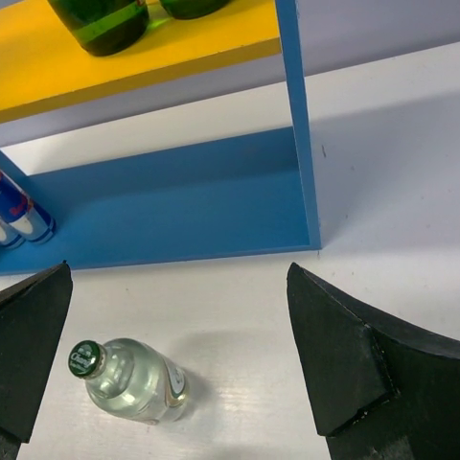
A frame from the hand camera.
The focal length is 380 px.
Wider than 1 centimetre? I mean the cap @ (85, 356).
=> Yep.
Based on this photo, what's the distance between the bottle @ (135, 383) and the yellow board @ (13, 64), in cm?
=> Approximately 29.9 centimetres.
